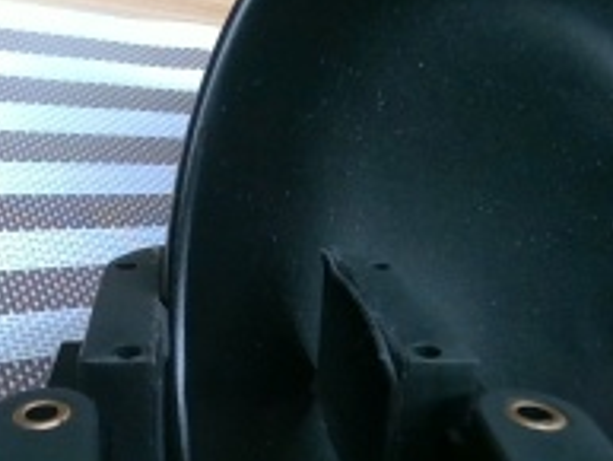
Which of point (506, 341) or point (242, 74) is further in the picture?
point (506, 341)

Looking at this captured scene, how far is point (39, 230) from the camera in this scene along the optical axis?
6.00 inches

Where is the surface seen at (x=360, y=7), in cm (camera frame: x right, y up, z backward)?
(1.0, 4.4, -14.4)

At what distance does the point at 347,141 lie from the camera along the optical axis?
141mm

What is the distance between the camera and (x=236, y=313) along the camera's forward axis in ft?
0.325

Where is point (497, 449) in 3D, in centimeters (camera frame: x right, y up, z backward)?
(1.7, -2.1, -6.8)

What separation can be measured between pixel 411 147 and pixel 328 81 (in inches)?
1.18

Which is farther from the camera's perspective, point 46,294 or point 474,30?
point 474,30

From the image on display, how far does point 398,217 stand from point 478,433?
0.082 m

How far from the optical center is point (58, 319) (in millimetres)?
139

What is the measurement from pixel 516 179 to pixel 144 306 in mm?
119

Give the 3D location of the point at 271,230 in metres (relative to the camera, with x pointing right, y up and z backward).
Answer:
(-0.006, 0.000, -0.115)

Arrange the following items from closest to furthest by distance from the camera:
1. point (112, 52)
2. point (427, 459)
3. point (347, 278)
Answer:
point (427, 459)
point (347, 278)
point (112, 52)

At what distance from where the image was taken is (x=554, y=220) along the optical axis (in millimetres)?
182

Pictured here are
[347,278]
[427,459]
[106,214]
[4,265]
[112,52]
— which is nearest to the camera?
[427,459]

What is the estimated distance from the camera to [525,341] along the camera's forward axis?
16.2 cm

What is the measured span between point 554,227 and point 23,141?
0.439ft

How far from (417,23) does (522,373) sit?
0.079 metres

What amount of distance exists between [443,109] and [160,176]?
0.074 metres

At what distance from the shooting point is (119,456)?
2.87 inches

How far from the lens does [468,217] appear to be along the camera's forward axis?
0.167 m

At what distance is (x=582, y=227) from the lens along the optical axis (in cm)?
18.6

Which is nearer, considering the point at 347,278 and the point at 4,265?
the point at 347,278
